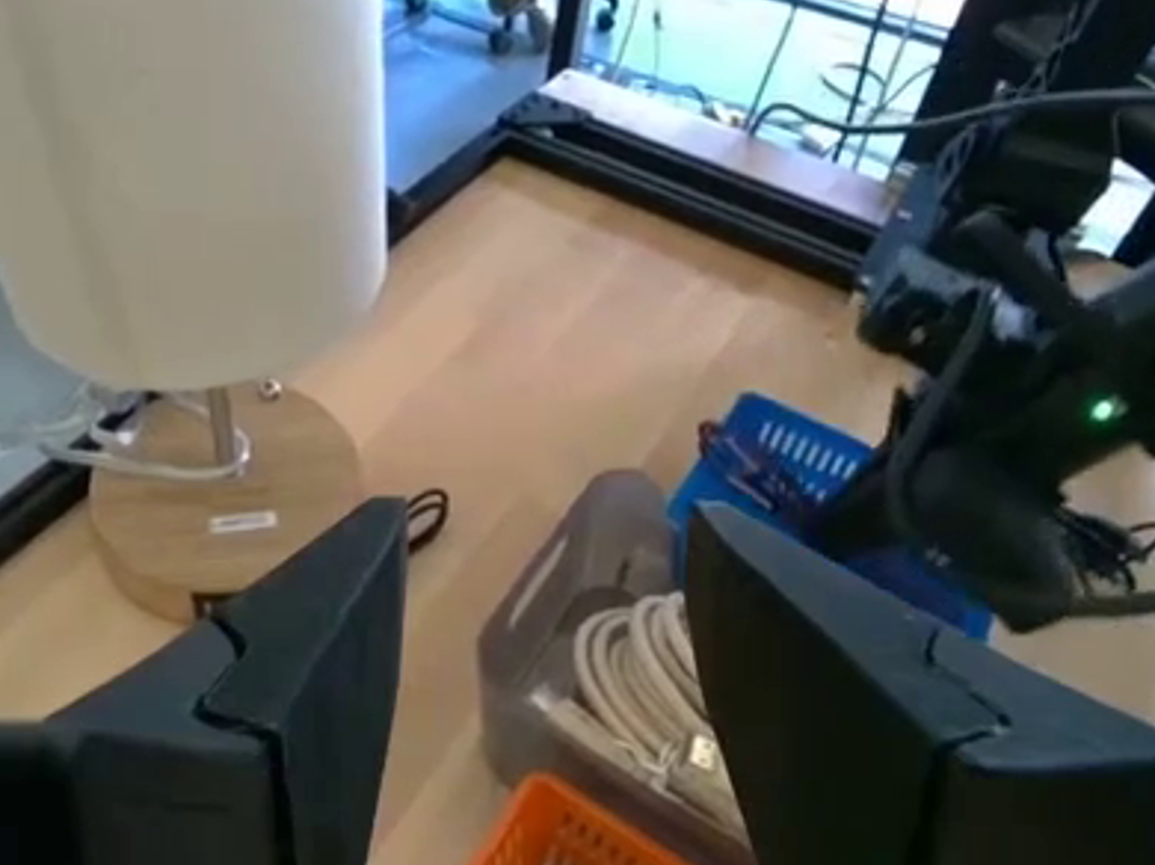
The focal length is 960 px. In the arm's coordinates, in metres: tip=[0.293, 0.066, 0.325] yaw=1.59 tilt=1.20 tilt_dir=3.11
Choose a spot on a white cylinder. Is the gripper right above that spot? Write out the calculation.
White cylinder: pixel (152, 72)
Where the gripper would land: below the picture
Offset right in the picture ≈ -0.090 m
Offset up in the picture ≈ 0.188 m
Picture right, in the arm's axes = (cos(yaw), sin(yaw)) = (cos(1.59), sin(1.59)) = (-0.019, 1.000)
Picture up, in the arm's axes = (-sin(yaw), cos(yaw)) = (-1.000, -0.019)
Move = offset right · picture right + offset up · picture up = -0.090 · (-0.019, 1.000) + 0.188 · (-1.000, -0.019) = (-0.186, -0.094) m
Goal = tip + move = (0.293, 0.066) + (-0.186, -0.094) = (0.107, -0.028) m
Distance to move = √((-0.186)² + (-0.094)²) = 0.208 m
Lined up (within 0.02 m)? 0.208 ≥ 0.02, so no
